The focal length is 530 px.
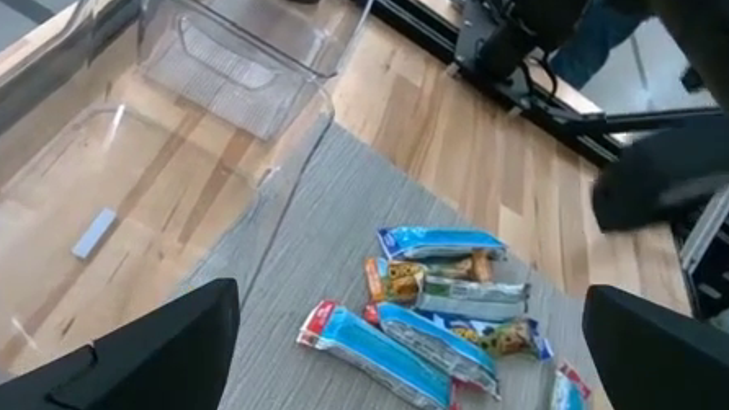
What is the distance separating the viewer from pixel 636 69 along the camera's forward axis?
12.240 ft

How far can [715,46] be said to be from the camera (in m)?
0.225

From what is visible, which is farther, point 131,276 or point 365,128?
point 365,128

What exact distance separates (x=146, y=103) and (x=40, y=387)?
410 millimetres

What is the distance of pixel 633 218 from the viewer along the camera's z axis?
0.229 m

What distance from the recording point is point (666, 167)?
0.668ft

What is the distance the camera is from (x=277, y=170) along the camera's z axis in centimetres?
46.4

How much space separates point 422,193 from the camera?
546mm

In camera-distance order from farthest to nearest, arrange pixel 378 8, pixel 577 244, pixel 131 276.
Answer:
1. pixel 378 8
2. pixel 577 244
3. pixel 131 276

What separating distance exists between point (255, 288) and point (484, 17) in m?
0.613

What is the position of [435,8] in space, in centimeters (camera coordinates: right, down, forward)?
(10.8, -29.6, 80.5)

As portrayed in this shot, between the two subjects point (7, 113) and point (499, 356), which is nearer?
point (7, 113)

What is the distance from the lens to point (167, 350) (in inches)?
3.00

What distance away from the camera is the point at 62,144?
376 millimetres

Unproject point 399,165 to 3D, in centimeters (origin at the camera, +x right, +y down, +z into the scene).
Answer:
(3.7, -4.1, 55.5)

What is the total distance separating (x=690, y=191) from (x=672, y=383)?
166mm

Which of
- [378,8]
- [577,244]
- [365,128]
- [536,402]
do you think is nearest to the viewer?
[536,402]

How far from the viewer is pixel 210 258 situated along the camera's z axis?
0.384 metres

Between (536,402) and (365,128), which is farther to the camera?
(365,128)

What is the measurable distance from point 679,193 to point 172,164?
0.344m

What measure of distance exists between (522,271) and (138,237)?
37.6cm

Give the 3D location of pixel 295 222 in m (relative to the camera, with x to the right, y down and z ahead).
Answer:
(-0.058, 0.015, 0.442)

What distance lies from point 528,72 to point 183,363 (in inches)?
29.39
